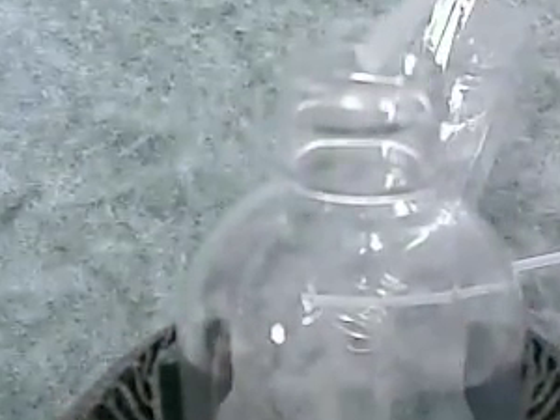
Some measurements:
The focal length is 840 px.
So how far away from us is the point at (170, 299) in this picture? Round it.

around 0.24 metres

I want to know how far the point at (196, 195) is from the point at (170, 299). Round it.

around 0.03 metres

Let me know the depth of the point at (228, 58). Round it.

around 0.28 metres

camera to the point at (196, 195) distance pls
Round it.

around 0.26 metres

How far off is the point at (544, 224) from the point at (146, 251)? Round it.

around 0.12 metres

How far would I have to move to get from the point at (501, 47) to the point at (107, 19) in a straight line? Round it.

around 0.14 metres

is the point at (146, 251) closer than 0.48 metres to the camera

yes

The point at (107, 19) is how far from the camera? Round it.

around 0.29 metres

